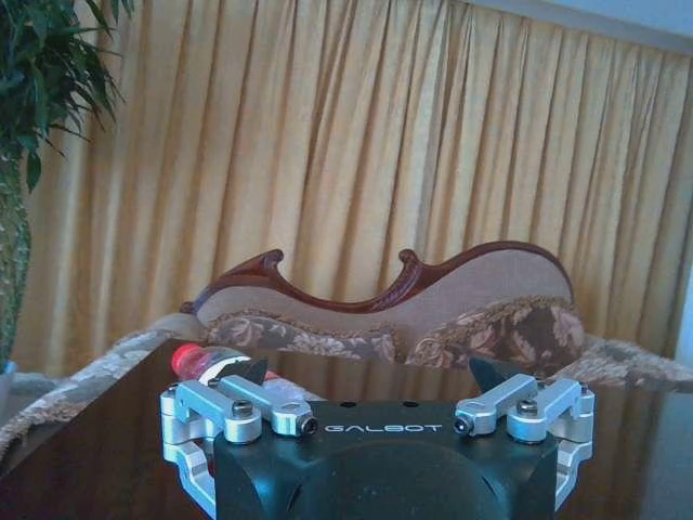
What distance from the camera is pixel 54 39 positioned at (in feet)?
4.68

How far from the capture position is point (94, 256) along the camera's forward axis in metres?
2.12

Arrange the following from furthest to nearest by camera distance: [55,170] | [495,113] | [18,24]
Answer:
1. [495,113]
2. [55,170]
3. [18,24]

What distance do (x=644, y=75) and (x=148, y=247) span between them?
3.00 metres

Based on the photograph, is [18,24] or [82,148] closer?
[18,24]

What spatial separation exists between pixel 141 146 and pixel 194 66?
483mm

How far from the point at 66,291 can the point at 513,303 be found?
81.83 inches

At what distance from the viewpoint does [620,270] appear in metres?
2.60

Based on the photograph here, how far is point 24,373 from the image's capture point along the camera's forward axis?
2.10 metres

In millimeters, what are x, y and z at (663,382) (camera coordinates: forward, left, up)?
(1279, -953, -354)

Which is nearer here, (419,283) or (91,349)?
(419,283)

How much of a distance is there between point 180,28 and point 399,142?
1.24 metres

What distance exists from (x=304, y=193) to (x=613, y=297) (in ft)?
6.43

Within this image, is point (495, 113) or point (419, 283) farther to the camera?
point (495, 113)

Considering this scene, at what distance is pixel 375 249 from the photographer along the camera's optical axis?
231.8 centimetres

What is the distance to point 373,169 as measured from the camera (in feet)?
7.58

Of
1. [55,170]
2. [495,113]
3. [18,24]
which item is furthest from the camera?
[495,113]

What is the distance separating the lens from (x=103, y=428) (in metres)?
0.33

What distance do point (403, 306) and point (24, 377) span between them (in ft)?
6.25

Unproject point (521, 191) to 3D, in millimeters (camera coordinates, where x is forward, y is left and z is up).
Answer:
(2465, -1005, 433)

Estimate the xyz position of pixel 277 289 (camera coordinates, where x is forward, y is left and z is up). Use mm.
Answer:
(1732, 285, -97)

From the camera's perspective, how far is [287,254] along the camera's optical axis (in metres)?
2.22

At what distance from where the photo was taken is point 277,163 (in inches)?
88.24
